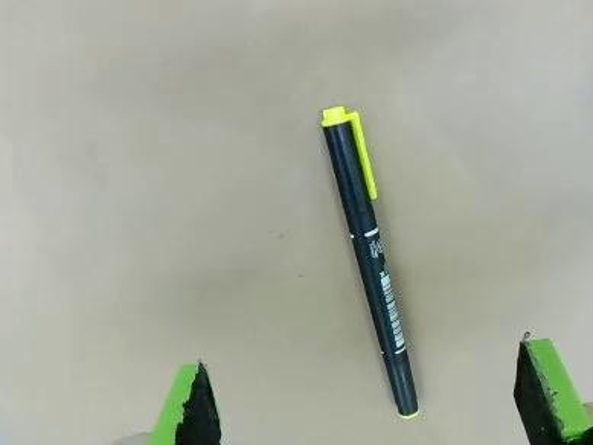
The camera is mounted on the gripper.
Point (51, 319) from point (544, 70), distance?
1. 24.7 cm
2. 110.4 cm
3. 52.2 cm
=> 1. 24.7 cm
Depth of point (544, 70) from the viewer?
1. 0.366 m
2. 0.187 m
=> 2. 0.187 m
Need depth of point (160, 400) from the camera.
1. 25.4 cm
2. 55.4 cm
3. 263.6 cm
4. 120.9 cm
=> 1. 25.4 cm
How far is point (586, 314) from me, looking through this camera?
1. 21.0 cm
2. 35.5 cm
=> 1. 21.0 cm
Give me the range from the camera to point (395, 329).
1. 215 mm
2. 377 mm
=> 1. 215 mm
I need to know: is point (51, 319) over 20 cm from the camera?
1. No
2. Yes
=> 2. Yes
